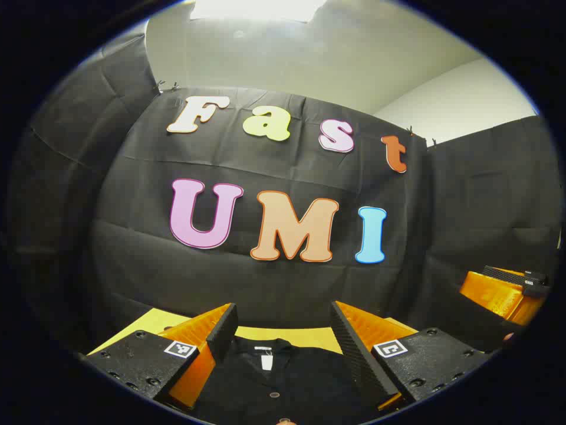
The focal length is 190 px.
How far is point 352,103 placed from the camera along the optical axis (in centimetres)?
182.3

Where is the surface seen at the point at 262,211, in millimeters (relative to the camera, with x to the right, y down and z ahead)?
(-80, -6, 706)

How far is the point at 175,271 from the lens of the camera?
60.7 centimetres

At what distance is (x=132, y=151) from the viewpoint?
66.6 centimetres

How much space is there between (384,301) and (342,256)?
368mm

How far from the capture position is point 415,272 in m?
0.658

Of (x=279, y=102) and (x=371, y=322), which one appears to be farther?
(x=279, y=102)

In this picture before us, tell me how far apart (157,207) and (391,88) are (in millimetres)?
2385

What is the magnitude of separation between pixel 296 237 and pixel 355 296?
1.331 ft

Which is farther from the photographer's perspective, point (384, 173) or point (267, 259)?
point (384, 173)

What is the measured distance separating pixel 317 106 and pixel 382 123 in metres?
0.424

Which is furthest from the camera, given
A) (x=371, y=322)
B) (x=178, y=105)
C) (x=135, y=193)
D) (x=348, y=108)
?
(x=348, y=108)

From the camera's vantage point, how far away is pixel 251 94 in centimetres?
82.8

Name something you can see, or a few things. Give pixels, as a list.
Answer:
- white tag (266, 362)

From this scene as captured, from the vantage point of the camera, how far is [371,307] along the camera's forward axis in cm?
69.3

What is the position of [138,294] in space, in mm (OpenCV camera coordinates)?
(-614, 388, 534)

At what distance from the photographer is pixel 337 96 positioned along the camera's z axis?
1777mm

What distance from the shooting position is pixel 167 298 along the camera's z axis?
56.6 cm
